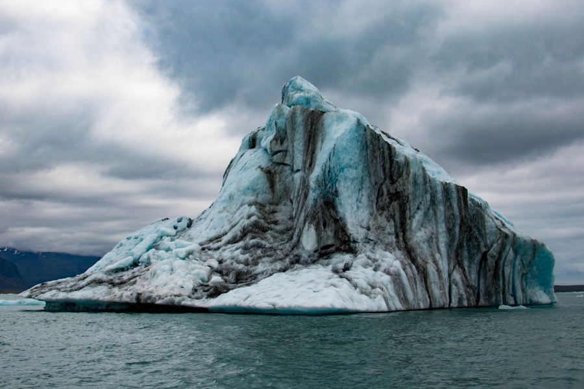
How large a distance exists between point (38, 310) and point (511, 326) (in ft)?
96.6

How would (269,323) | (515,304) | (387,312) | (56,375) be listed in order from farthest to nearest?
(515,304), (387,312), (269,323), (56,375)

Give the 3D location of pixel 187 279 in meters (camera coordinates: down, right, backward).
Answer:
(4.26, -5.20, -25.93)

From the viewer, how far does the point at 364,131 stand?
29387 mm

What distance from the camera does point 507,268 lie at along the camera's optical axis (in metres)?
33.7

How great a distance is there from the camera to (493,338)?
1583 centimetres

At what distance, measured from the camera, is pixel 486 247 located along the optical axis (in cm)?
3175

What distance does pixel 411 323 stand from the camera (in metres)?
19.3

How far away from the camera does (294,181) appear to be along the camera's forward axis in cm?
3205

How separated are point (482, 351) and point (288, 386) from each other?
20.3 ft

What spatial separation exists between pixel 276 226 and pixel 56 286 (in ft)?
41.4

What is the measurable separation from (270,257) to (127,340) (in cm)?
1332

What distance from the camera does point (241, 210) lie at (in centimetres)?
3153

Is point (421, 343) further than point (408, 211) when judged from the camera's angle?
No

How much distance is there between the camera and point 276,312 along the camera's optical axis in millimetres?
23053

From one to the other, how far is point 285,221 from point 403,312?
9.54 metres

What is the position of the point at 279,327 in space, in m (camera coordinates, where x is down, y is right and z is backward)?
(4.64, -0.42, -18.16)

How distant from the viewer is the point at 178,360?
12.2m

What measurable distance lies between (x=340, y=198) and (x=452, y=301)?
879cm

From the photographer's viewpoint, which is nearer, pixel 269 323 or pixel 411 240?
pixel 269 323

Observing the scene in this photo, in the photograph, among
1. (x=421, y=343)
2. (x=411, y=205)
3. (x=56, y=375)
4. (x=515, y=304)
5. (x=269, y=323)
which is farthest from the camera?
(x=515, y=304)

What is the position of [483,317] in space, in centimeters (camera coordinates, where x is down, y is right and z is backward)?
(558, 867, -2347)

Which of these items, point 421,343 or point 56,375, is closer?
point 56,375
